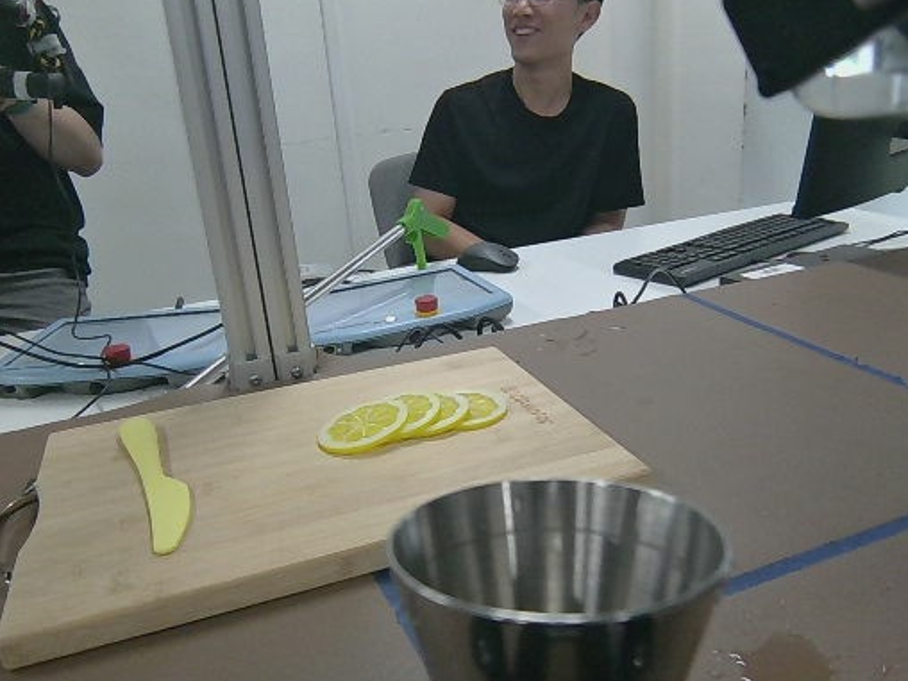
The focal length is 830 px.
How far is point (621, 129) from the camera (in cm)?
177.1
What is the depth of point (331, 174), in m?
2.52
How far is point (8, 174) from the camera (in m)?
1.38
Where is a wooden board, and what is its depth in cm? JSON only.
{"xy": [290, 517], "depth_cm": 44.0}
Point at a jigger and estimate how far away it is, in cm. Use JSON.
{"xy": [560, 597], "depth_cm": 14.1}
